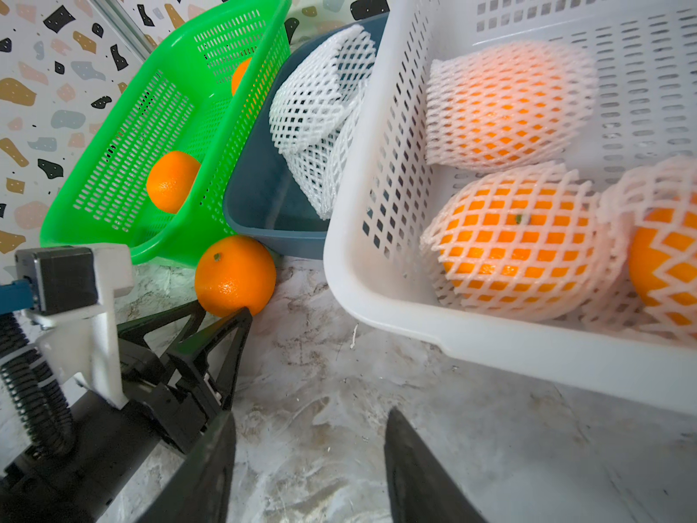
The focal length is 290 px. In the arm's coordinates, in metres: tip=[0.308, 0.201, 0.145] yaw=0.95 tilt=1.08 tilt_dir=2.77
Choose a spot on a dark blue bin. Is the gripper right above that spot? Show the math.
Dark blue bin: pixel (268, 209)
Where the gripper would land: (392, 442)
Offset right in the picture: about -0.100 m
Offset up in the picture: about 0.204 m
Picture right, in the arm's axes = (cos(yaw), sin(yaw)) = (cos(0.95), sin(0.95)) = (0.582, 0.813)
Picture up, in the arm's axes = (-sin(yaw), cos(yaw)) = (-0.813, 0.582)
Move = offset right * picture right + offset up * picture up = -0.100 * (0.582, 0.813) + 0.204 * (-0.813, 0.582) = (-0.224, 0.037) m
Target = tip + move = (0.308, 0.201) + (-0.224, 0.037) = (0.084, 0.238) m
Distance to move = sqrt((-0.224)^2 + 0.037^2) = 0.227 m
Lined up (within 0.02 m)? 0.227 >= 0.02, so no
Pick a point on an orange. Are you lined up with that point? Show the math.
Orange: pixel (235, 267)
Where the gripper would land: (392, 442)
Offset right in the picture: about -0.103 m
Offset up in the picture: about 0.118 m
Picture right, in the arm's axes = (cos(yaw), sin(yaw)) = (cos(0.95), sin(0.95)) = (0.582, 0.813)
Picture up, in the arm's axes = (-sin(yaw), cos(yaw)) = (-0.813, 0.582)
Move = offset right * picture right + offset up * picture up = -0.103 * (0.582, 0.813) + 0.118 * (-0.813, 0.582) = (-0.156, -0.015) m
Target = tip + move = (0.308, 0.201) + (-0.156, -0.015) = (0.152, 0.186) m
Distance to move = sqrt((-0.156)^2 + (-0.015)^2) = 0.157 m
Lined up (within 0.02 m)? 0.157 >= 0.02, so no
